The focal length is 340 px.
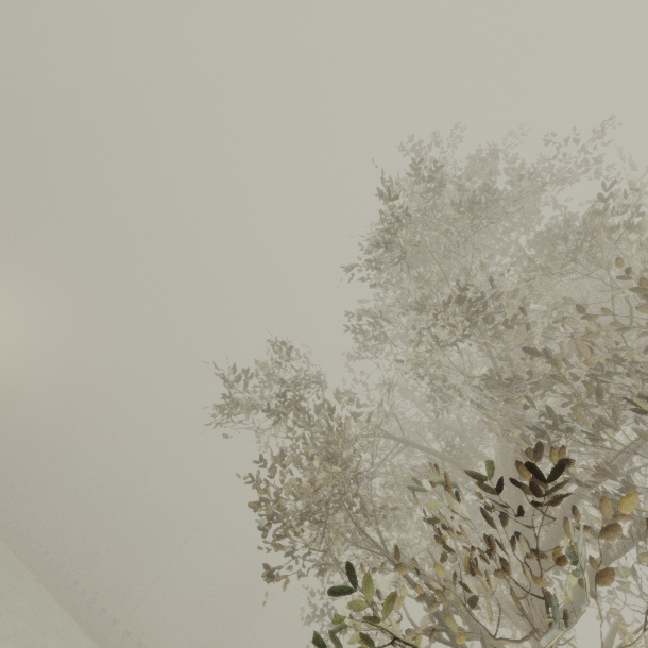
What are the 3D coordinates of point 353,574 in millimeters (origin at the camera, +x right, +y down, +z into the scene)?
(201, 1736, 2378)

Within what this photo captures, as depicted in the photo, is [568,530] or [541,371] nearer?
[568,530]

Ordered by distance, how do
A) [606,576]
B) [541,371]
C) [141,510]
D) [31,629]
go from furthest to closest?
1. [141,510]
2. [31,629]
3. [541,371]
4. [606,576]

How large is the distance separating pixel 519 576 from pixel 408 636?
857cm

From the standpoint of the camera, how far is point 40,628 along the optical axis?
20094 mm

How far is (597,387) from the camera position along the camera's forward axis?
3.63 m

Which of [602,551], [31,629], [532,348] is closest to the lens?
[532,348]

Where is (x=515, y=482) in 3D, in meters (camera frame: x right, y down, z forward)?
(1.19, 0.99, 2.12)

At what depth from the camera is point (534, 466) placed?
203cm

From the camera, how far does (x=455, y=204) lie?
6705mm

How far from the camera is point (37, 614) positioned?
72.6 ft

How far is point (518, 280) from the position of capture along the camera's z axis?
20.8 ft

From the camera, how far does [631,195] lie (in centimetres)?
423

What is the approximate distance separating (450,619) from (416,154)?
10.2 meters

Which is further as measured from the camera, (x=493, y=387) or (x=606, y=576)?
(x=493, y=387)

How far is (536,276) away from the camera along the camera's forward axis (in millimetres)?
5556

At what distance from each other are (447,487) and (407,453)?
907cm

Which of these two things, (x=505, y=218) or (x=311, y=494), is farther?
(x=505, y=218)

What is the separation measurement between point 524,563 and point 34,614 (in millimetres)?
32181

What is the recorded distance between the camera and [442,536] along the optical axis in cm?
315

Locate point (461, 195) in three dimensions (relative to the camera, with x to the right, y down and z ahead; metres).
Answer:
(3.10, -2.90, 7.64)
